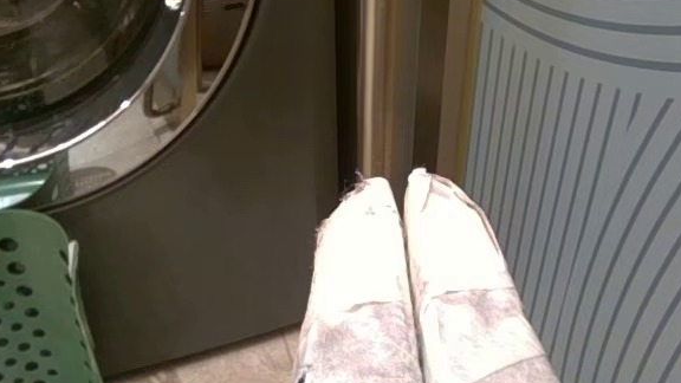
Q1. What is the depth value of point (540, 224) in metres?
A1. ~0.362m

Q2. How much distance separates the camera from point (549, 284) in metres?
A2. ~0.367m

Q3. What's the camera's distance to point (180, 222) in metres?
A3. ~0.825m

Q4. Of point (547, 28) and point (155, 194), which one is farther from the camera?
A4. point (155, 194)

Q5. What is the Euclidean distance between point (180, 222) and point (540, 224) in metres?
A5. ~0.535m

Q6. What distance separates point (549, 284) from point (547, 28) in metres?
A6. ~0.122m

